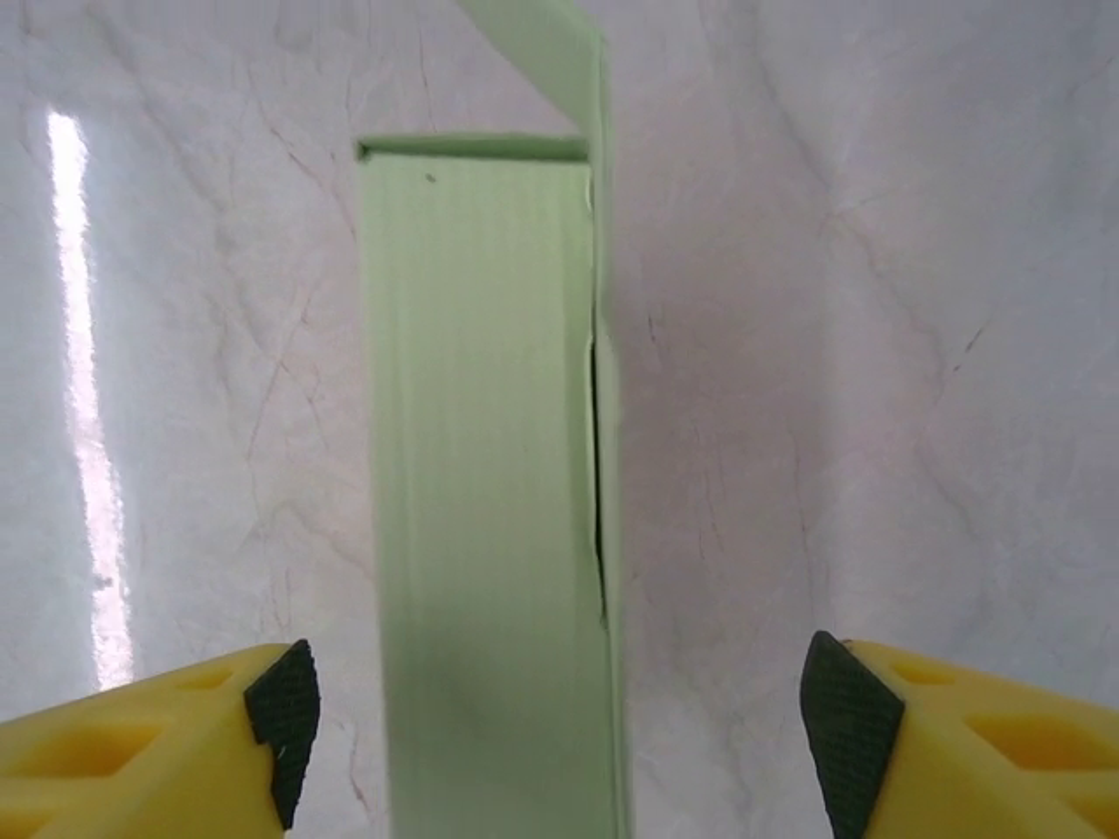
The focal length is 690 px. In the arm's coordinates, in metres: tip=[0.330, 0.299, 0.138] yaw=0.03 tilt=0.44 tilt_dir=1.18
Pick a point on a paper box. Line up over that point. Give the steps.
Paper box: at (490, 490)
Spot straight below the gripper: (535, 623)
Gap right in the image ≈ -0.007 m
Gap up in the image ≈ 0.022 m
Image right, in the arm's axes = (cos(yaw), sin(yaw)) = (cos(0.03), sin(0.03)) = (1.000, 0.030)
Image up, in the arm's axes = (-sin(yaw), cos(yaw)) = (-0.030, 1.000)
Move = gap right · image right + gap up · image up = -0.007 · (1.000, 0.030) + 0.022 · (-0.030, 1.000) = (-0.008, 0.022) m
New position = tip + move = (0.330, 0.299) + (-0.008, 0.022) = (0.322, 0.321) m
Distance to move = √((-0.008)² + 0.022²) = 0.023 m
Lined up before the move (within 0.02 m)? 0.023 ≥ 0.02, so no
